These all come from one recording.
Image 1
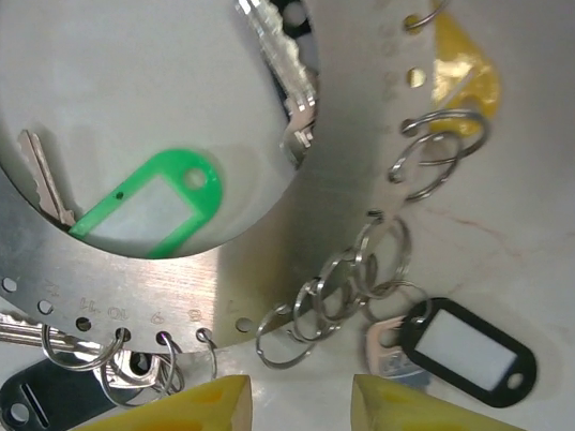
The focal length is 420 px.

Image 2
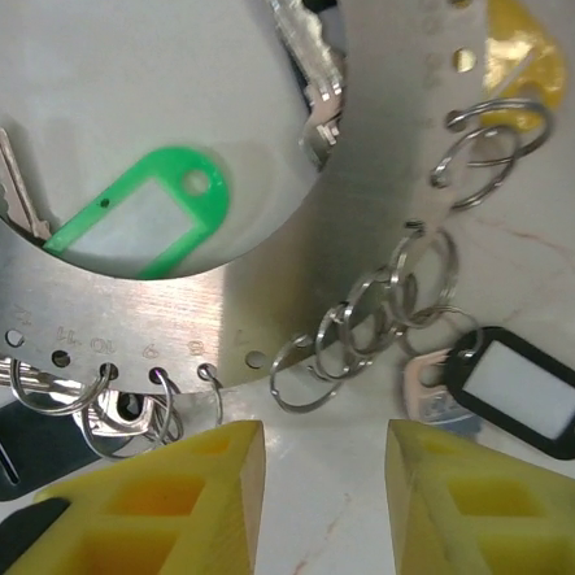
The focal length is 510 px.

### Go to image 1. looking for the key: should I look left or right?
Left

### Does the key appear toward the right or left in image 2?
Left

